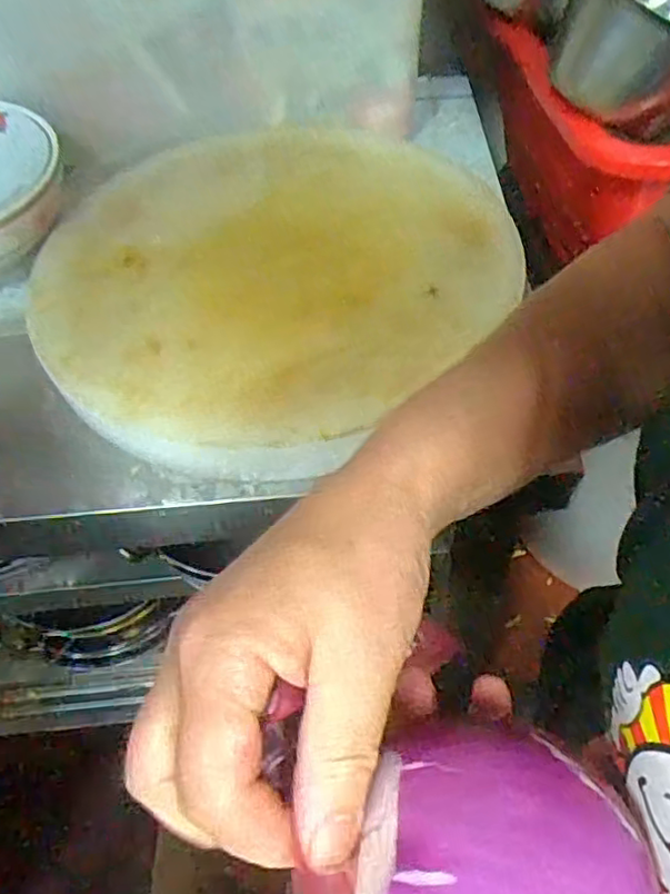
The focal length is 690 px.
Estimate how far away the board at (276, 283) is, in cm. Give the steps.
Edges: (27, 296), (523, 296)
True span ≈ 39.9 cm
Span in pixels = 523 − 27 = 496 px
Distance from the camera = focal length × true span ÷ span in pixels = 690 × 39.9 ÷ 496 = 55.5 cm
